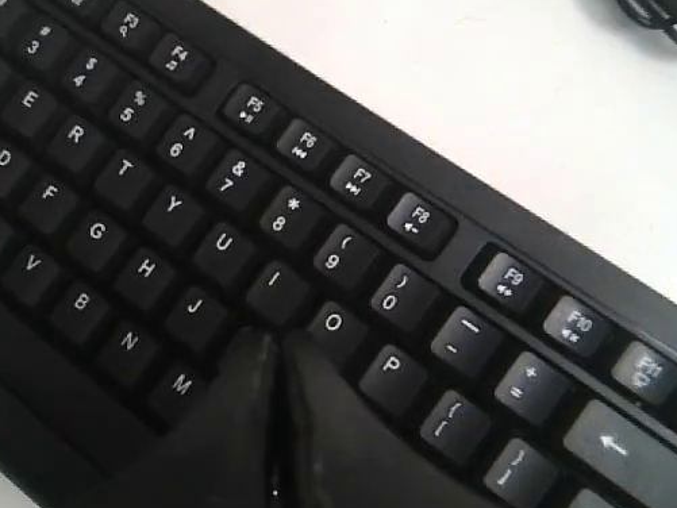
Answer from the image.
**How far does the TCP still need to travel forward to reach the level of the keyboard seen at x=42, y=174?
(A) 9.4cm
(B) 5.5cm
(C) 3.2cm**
(A)

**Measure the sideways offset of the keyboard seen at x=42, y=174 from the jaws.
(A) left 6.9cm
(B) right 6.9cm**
(A)

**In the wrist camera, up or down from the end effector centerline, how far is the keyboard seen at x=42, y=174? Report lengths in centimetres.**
up 1.8cm

